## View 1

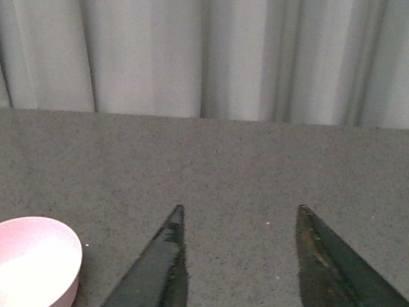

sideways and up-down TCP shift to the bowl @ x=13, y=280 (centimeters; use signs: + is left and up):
(+19, -28)
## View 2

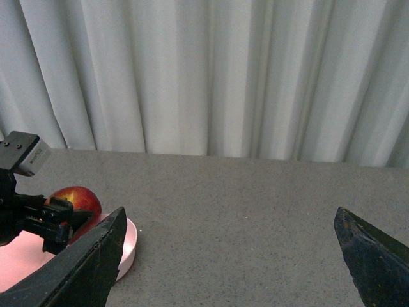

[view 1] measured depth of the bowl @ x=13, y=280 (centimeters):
43
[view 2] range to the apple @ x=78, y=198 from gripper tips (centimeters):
32
